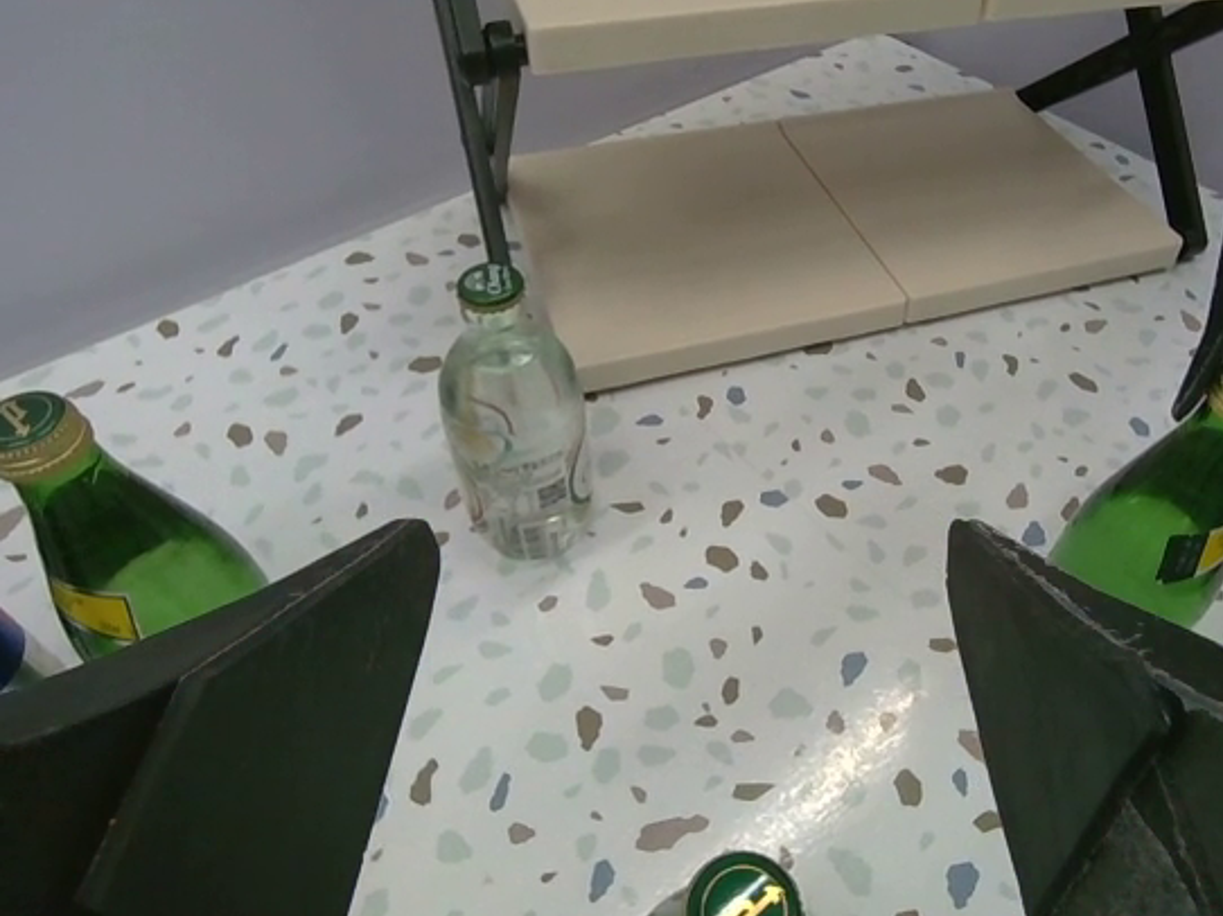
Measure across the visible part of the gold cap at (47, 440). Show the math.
Actual size ≈ 2.7 cm
Edges: (47, 393), (47, 477)
Size in pixels = 477 - 393 = 84 px
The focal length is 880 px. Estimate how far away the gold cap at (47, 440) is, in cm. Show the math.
Depth = focal length · actual size / size in pixels = 880 · 2.7 / 84 = 28.3 cm
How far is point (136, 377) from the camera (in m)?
0.538
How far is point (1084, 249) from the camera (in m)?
0.633
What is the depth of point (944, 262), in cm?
61.5
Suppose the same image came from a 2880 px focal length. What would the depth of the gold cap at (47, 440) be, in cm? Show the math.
Depth = focal length · actual size / size in pixels = 2880 · 2.7 / 84 = 92.6 cm
